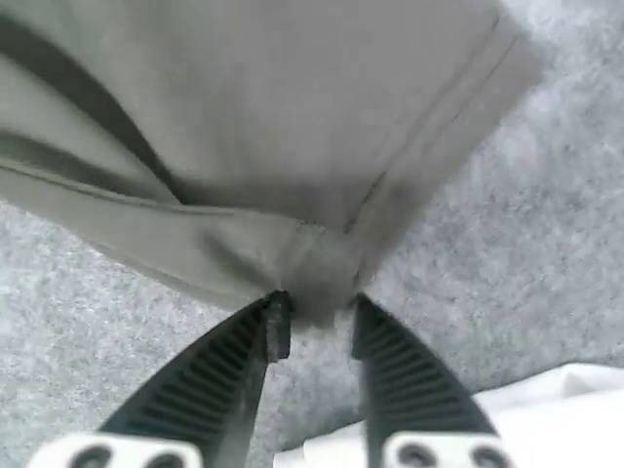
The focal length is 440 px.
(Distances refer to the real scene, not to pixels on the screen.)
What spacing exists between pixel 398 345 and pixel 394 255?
69mm

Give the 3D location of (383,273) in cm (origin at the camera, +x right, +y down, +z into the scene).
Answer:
(2.5, 1.6, 17.6)

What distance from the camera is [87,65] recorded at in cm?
13.6

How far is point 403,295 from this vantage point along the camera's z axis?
18.1 cm

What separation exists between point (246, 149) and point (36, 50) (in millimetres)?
69

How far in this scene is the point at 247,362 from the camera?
0.336ft

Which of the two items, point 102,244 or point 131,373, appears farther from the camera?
point 131,373

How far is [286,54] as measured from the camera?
137 mm

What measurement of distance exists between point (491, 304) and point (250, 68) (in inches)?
5.20

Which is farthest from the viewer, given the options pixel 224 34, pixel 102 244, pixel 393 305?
pixel 393 305

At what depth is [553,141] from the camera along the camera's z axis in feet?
0.521

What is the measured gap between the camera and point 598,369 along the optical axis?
0.639 feet

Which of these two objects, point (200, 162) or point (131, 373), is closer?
point (200, 162)

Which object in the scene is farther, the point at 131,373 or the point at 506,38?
the point at 131,373

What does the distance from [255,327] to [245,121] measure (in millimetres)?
68

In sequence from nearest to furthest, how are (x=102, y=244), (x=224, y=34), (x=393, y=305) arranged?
(x=224, y=34) < (x=102, y=244) < (x=393, y=305)

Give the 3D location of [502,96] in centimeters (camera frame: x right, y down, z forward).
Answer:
(6.1, -4.7, 15.0)

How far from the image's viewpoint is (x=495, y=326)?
0.189 m

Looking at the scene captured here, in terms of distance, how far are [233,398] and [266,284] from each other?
74 mm

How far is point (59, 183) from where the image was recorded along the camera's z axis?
14.6cm

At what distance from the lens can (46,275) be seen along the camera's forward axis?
0.172 meters

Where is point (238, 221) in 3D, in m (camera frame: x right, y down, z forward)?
(-0.029, -0.004, 0.154)
